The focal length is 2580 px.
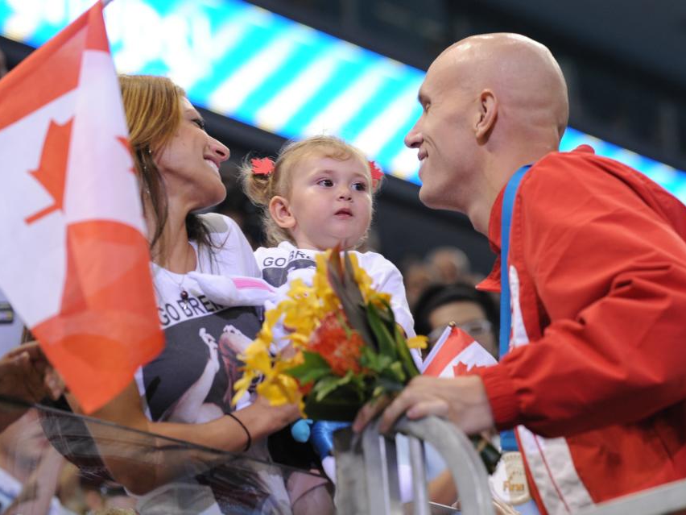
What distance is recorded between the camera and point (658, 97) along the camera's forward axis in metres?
24.7

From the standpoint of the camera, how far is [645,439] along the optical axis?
185 inches

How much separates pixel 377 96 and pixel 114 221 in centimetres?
1341

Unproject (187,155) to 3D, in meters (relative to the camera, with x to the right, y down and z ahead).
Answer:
(-0.38, -0.25, 6.21)

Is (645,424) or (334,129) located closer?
(645,424)

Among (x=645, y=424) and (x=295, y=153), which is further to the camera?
(x=295, y=153)

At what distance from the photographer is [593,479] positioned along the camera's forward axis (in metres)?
4.79

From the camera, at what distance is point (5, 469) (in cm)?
469

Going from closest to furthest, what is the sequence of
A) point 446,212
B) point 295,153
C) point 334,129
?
point 295,153, point 334,129, point 446,212

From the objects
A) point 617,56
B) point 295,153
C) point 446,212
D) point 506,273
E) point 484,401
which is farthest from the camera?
point 617,56

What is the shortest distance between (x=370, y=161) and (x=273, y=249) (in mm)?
987

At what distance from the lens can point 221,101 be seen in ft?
51.8

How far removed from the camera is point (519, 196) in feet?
16.6

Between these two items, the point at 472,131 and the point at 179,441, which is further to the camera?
the point at 472,131

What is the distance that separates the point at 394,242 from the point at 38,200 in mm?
17458

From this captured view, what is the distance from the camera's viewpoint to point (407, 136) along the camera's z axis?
6507mm

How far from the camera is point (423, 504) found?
420 cm

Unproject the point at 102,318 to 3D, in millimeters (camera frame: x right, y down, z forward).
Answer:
(-420, 107, 4499)

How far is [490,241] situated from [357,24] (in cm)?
1275

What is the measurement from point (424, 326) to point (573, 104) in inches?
431

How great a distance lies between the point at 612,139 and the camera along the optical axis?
21143mm

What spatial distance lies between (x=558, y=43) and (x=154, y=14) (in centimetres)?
1040

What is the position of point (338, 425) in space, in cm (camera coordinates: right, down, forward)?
(-1, 37, 572)
